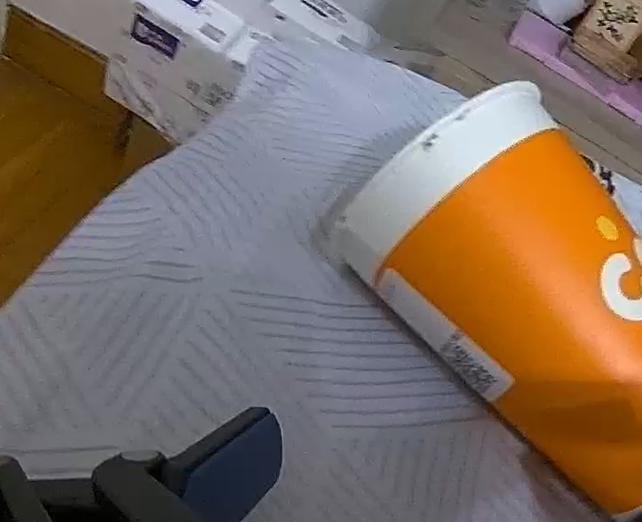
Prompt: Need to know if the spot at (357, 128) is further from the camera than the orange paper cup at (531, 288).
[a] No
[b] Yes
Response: b

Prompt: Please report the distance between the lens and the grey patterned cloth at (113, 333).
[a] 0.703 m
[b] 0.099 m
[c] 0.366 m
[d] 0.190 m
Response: d

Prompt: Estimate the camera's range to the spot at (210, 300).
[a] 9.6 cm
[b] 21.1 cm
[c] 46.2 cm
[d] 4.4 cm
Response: b

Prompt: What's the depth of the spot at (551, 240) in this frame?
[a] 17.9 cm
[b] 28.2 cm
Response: a

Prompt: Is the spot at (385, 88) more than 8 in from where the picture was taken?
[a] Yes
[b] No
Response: a

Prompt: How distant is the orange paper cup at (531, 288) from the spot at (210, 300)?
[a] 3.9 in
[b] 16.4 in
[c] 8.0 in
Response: a

